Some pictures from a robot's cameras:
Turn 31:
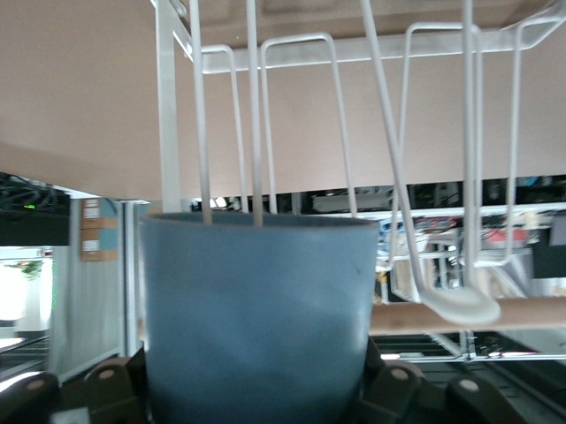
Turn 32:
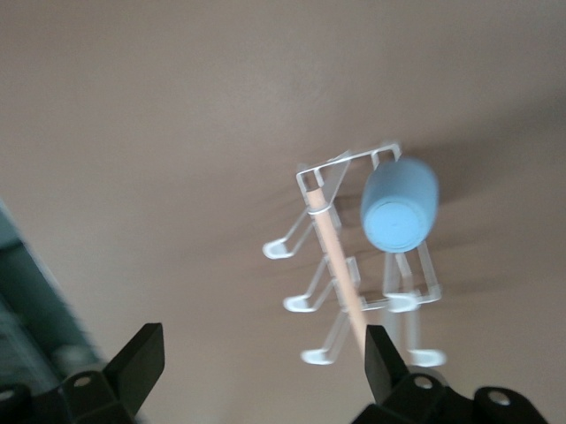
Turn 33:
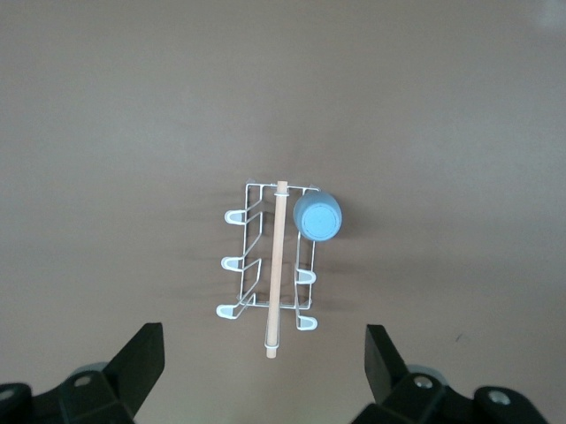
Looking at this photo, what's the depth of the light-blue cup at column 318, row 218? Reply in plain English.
About 47.0 centimeters from the camera.
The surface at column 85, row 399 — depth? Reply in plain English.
The depth is 9.6 centimeters.
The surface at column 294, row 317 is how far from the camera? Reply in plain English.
66.0 centimeters or so.
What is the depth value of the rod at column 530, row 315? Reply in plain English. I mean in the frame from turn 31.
About 14.1 centimeters from the camera.
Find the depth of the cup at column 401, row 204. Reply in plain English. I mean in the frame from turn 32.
Close to 28.1 centimeters.
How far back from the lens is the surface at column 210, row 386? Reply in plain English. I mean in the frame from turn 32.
Approximately 71.2 centimeters.
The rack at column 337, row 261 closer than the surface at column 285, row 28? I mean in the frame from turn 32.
yep
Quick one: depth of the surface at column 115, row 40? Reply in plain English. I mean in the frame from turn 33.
I'd estimate 59.6 centimeters.
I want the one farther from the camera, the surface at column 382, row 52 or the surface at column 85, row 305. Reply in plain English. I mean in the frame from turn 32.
That would be the surface at column 85, row 305.
